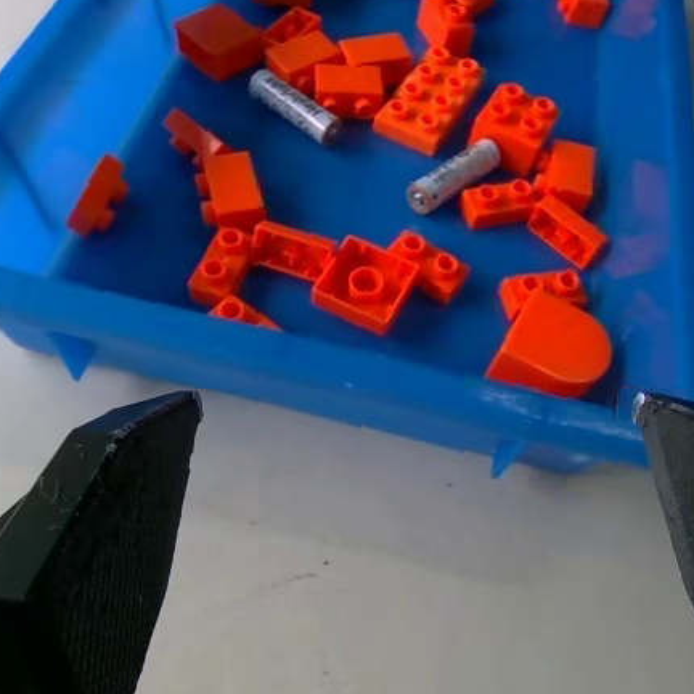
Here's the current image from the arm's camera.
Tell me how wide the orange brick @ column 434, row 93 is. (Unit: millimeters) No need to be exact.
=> 29 mm
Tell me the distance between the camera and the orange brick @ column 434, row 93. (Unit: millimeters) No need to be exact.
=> 281 mm
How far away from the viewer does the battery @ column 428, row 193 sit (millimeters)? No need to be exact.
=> 248 mm
